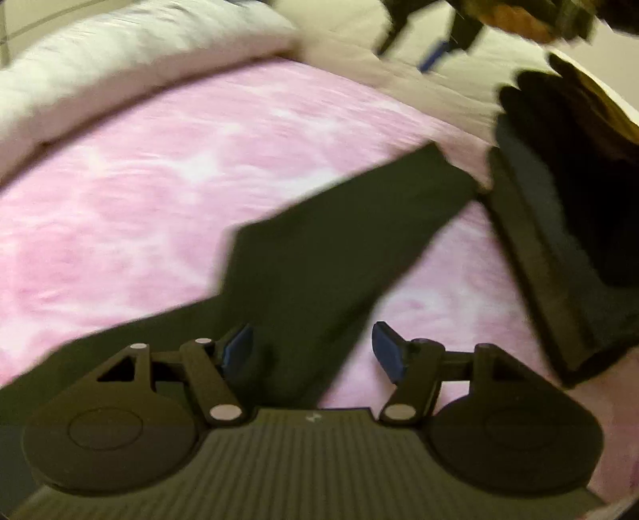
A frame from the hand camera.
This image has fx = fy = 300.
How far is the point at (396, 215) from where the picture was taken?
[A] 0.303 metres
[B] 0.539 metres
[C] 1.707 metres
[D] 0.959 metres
A
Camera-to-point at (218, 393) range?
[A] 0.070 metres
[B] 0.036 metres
A
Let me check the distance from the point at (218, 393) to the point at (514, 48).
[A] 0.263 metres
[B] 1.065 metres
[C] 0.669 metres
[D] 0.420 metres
C
